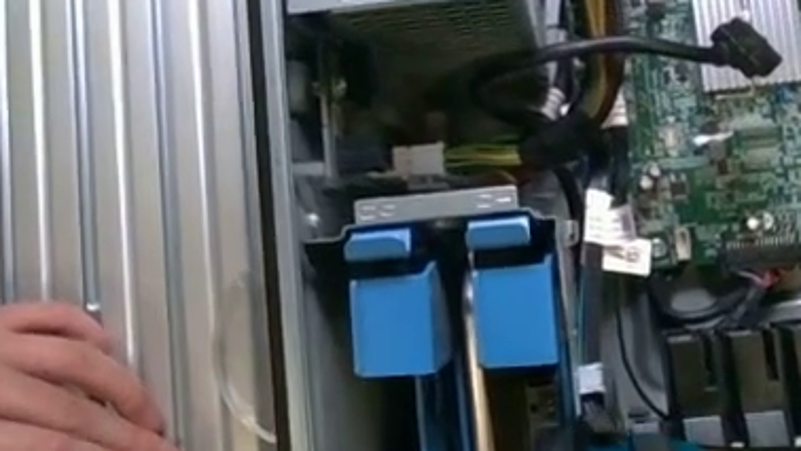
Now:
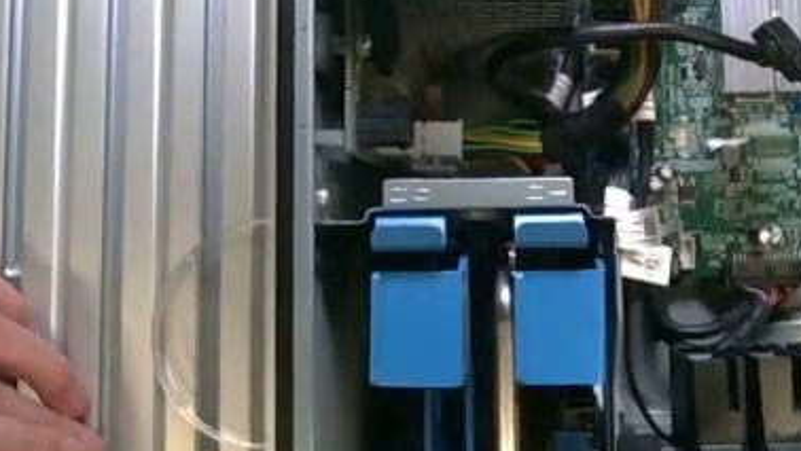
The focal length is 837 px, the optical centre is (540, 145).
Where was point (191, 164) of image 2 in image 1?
[236, 199]
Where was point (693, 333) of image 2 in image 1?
[692, 318]
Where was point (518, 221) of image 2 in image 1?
[470, 227]
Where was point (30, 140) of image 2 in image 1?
[99, 191]
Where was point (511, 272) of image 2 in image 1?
[472, 271]
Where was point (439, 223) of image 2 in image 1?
[404, 234]
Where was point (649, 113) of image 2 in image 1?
[620, 119]
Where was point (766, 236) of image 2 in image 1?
[755, 222]
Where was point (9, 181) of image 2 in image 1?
[84, 227]
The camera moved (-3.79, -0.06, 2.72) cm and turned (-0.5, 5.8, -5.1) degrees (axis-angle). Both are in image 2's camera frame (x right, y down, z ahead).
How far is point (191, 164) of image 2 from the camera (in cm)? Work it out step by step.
Same point in image 1: (236, 199)
Lens distortion: small
Without the rotation = (236, 199) rotated by (0.5, -5.8, 5.1) degrees = (133, 162)
Shift in x = 133 − 191 = -58 px
Pixels from centre = 133 − 540 = -407 px
Depth = (focal length × move right − pixels from centre × move ahead) ÷ shift = (837 × (-3.79) − (-407) × 2.72) ÷ (-58) = (-3172.23 − (-1107.04)) ÷ (-58) = -2065.19 ÷ (-58) = 35.6 cm
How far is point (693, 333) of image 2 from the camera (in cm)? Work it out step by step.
Same point in image 1: (692, 318)
Lens distortion: small
Without the rotation = (692, 318) rotated by (0.5, -5.8, 5.1) degrees = (590, 317)
Shift in x = 590 − 693 = -103 px
Pixels from centre = 590 − 540 = 50 px
Depth = (focal length × move right − pixels from centre × move ahead) ÷ shift = (837 × (-3.79) − 50 × 2.72) ÷ (-103) = (-3172.23 − 136) ÷ (-103) = -3308.23 ÷ (-103) = 32.1 cm
